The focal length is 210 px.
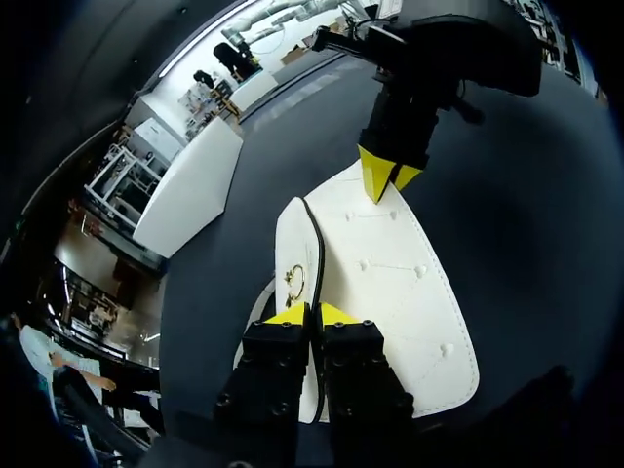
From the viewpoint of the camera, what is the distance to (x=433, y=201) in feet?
0.64

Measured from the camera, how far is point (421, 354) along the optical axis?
88mm

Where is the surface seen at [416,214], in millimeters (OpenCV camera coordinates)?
(112, -20, 200)

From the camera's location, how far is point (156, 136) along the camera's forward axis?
3286mm

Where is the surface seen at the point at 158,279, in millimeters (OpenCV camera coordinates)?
(-2693, 824, 2830)

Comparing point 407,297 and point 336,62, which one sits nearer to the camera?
point 407,297

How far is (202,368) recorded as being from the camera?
242 millimetres

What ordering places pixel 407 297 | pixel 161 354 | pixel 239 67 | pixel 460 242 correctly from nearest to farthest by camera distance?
pixel 407 297, pixel 460 242, pixel 161 354, pixel 239 67

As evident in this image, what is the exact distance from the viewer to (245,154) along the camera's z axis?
0.60 metres

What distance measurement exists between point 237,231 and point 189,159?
0.719 feet

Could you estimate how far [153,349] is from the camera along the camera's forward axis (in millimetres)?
1872

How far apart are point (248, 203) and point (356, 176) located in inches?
10.97

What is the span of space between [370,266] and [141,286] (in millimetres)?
4466

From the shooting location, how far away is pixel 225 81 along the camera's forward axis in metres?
3.53

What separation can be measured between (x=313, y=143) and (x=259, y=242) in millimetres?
225

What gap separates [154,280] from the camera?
9.400ft

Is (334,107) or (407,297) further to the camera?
(334,107)
